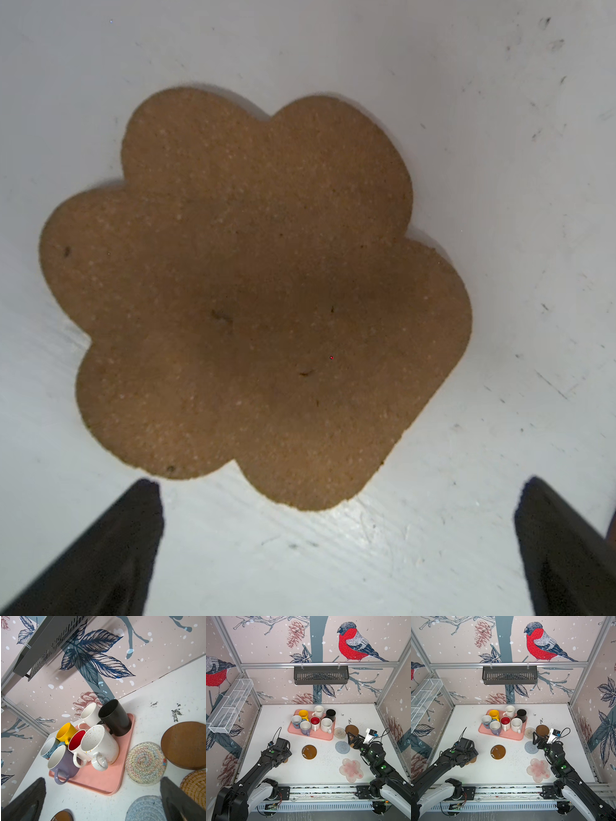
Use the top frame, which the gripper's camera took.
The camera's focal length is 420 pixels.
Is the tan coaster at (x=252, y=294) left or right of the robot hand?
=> left
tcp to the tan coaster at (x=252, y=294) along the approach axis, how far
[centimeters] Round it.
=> 5 cm
